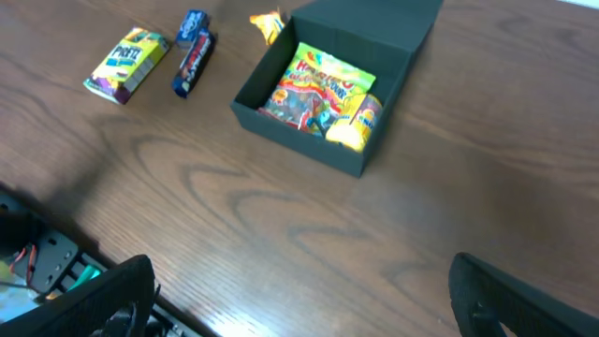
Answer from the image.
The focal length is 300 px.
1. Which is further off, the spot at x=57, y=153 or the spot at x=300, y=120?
spot at x=57, y=153
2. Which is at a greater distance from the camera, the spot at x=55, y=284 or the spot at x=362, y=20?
spot at x=362, y=20
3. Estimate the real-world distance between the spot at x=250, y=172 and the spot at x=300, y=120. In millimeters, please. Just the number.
110
